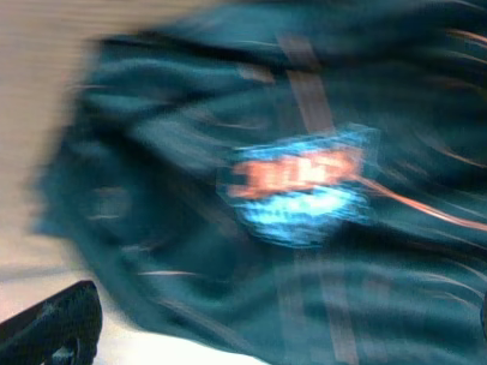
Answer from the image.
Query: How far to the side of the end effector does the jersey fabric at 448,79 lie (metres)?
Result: right by 0.077
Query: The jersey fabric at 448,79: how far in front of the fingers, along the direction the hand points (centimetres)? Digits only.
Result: 11.7
